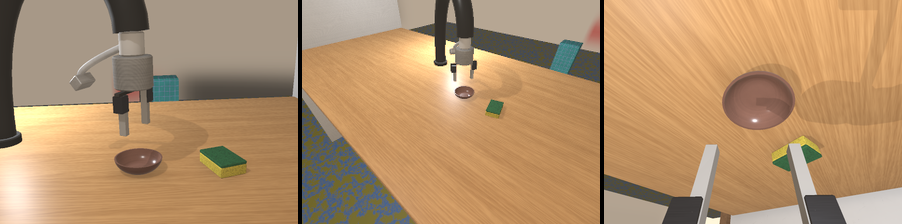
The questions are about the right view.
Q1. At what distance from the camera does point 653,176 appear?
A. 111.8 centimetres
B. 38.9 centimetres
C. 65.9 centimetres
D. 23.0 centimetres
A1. B

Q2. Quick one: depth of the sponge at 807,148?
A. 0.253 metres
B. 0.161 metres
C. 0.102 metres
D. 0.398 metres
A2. A

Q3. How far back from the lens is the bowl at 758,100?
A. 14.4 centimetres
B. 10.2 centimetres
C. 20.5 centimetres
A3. C

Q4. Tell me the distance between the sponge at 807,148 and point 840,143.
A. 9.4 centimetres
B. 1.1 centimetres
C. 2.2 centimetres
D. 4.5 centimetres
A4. A

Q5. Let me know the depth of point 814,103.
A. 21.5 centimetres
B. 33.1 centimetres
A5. A

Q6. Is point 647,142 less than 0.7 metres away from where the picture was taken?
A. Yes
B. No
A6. A

